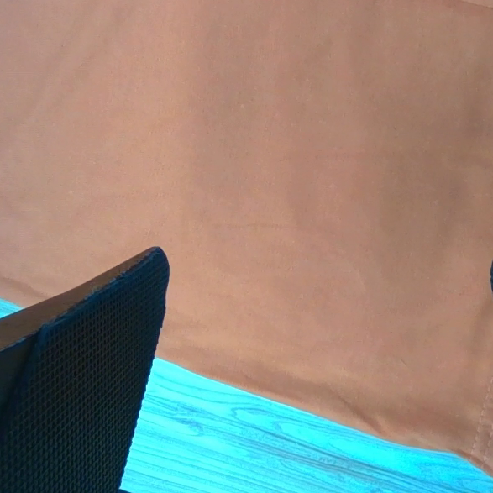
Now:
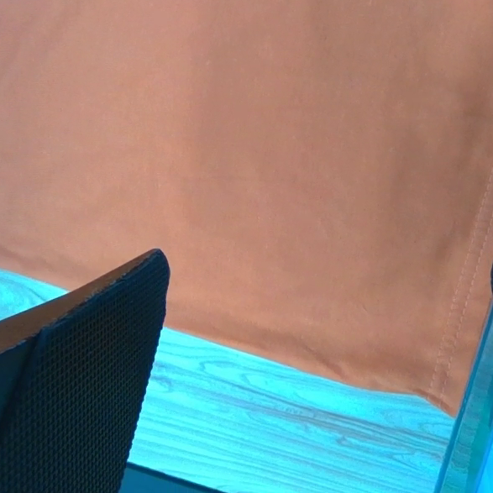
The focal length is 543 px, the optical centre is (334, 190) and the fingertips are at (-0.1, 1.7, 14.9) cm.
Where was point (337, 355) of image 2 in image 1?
[374, 408]
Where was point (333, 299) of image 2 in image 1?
[370, 352]
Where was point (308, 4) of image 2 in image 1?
[350, 48]
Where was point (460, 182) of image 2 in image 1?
out of view
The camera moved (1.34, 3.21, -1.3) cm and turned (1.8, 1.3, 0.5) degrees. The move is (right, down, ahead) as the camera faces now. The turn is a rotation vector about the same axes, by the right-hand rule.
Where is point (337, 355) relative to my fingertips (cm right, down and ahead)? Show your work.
In image 1: (374, 408)
Lens distortion: small
Corrected for the turn = (374, 408) rotated by (-1.8, -1.3, -0.5) degrees = (364, 427)
Shift in y = 427 − 355 = 72 px
Pixels from centre = 427 − 190 = 237 px
Depth = (focal length × move down − pixels from centre × move ahead) / shift = (543 × 3.21 − 237 × (-1.3)) / 72 = (1743.03 − (-308.1)) / 72 = 2051.13 / 72 = 28.5 cm
Right of the camera = (x − centre x) × depth / focal length = (337 − 334) × 28.5 / 543 = 0.2 cm
Down from the camera = (y − centre y) × depth / focal length = (355 − 190) × 28.5 / 543 = 8.7 cm
From the fingertips = (right, down, depth) − fingertips = (0.2, 8.7, 28.5) − (-0.1, 1.7, 14.9) = (0.3, 7.0, 13.6) cm
Would the fingertips close on that exact spot? no
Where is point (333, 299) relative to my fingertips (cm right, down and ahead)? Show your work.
In image 1: (370, 352)
Lens distortion: small
Corrected for the turn = (370, 352) rotated by (-1.8, -1.3, -0.5) degrees = (359, 370)
Shift in y = 370 − 299 = 71 px
Pixels from centre = 370 − 190 = 180 px
Depth = (focal length × move down − pixels from centre × move ahead) / shift = (543 × 3.21 − 180 × (-1.3)) / 71 = (1743.03 − (-234)) / 71 = 1977.03 / 71 = 27.8 cm
Right of the camera = (x − centre x) × depth / focal length = (333 − 334) × 27.8 / 543 = -0.1 cm
Down from the camera = (y − centre y) × depth / focal length = (299 − 190) × 27.8 / 543 = 5.6 cm
From the fingertips = (right, down, depth) − fingertips = (-0.1, 5.6, 27.8) − (-0.1, 1.7, 14.9) = (0.0, 3.9, 12.9) cm
Would the fingertips close on that exact spot? no
